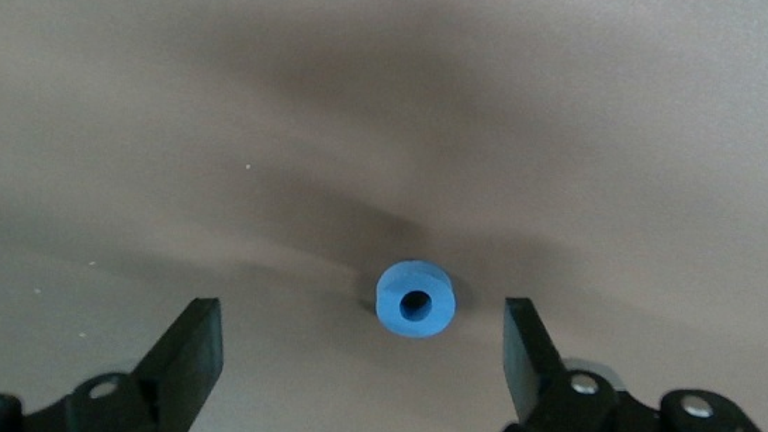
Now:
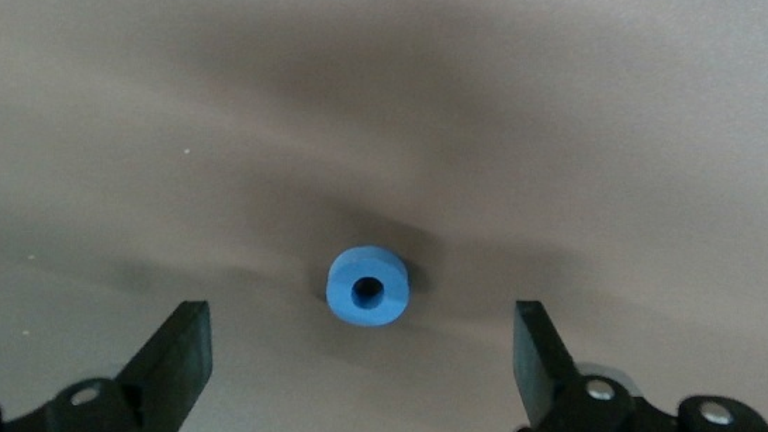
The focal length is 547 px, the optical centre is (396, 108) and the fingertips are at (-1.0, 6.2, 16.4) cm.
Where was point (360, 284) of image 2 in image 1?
[408, 297]
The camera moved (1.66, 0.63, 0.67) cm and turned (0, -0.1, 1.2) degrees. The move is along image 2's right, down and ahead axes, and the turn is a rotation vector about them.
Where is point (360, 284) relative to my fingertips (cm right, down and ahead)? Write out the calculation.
Same point in image 1: (408, 297)
Lens distortion: small
Corrected for the turn = (408, 297) rotated by (0, 0.1, -1.2) degrees = (413, 297)
Parallax in x = 413 - 360 = 53 px
Pixels from centre = 413 - 396 = 17 px
Depth = (focal length · move right - pixels from centre · move ahead) / parallax = (547 · 1.66 - 17 · 0.67) / 53 = (908.02 - 11.39) / 53 = 896.63 / 53 = 16.9 cm
Right of the camera = (x - centre x) · depth / focal length = (360 - 396) · 16.9 / 547 = -1.1 cm
Down from the camera = (y - centre y) · depth / focal length = (284 - 108) · 16.9 / 547 = 5.4 cm
Offset = (right, down, depth) - fingertips = (-1.1, 5.4, 16.9) - (-1.0, 6.2, 16.4) = (-0.1, -0.8, 0.5) cm
Would closing now pinch that exact spot? maybe
